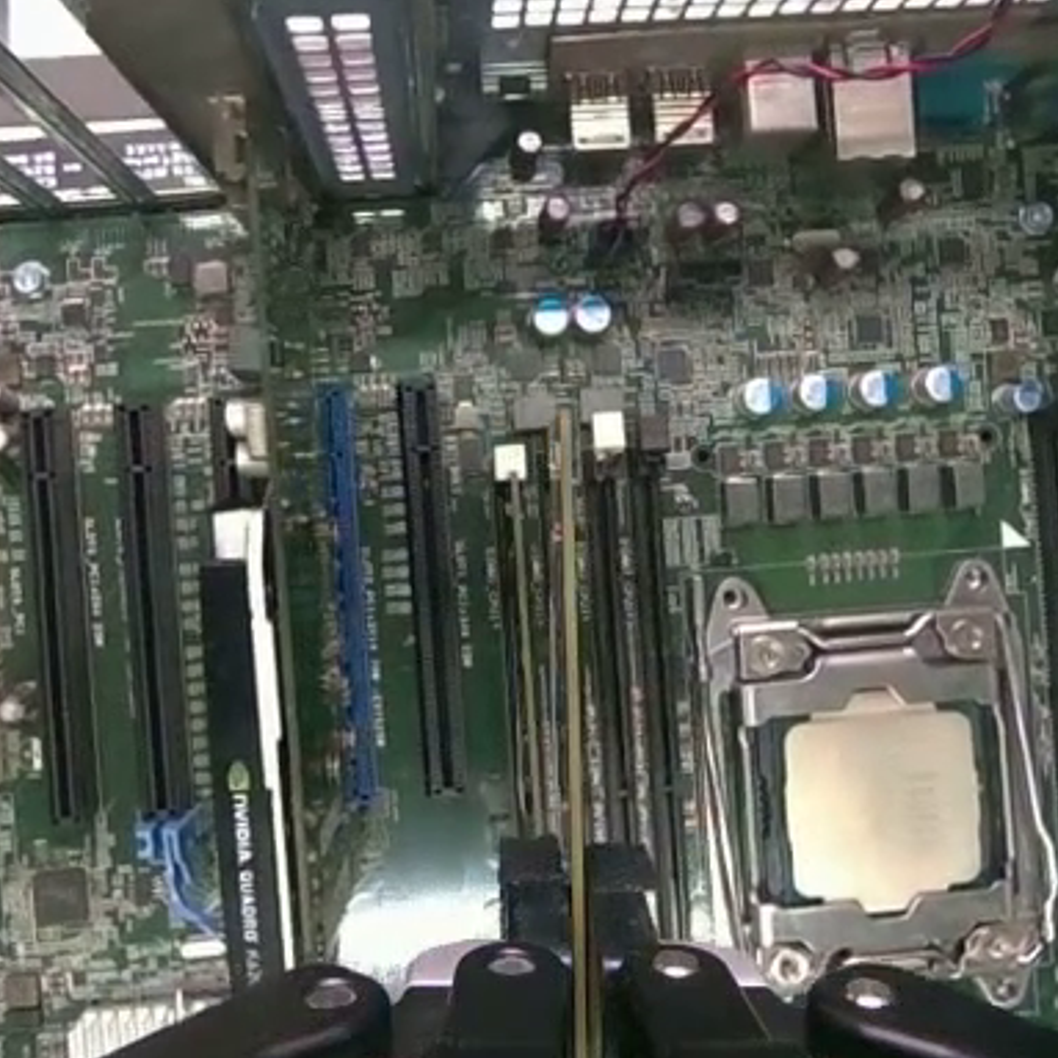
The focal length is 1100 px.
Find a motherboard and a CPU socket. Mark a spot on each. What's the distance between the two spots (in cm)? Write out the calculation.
Motherboard: at (448, 285), depth: about 24.7 cm
CPU socket: at (882, 796), depth: about 24.2 cm
Gap in the image plane: about 14.9 cm
Depth gap = 24.7 - 24.2 = 0.5 cm
Straight-line distance = sqrt(gap in the image plane^2 + depth gap^2) = sqrt(14.9^2 + 0.5^2) = 14.9 cm
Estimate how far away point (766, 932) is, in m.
0.242
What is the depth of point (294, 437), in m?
0.186
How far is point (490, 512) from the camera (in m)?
0.246
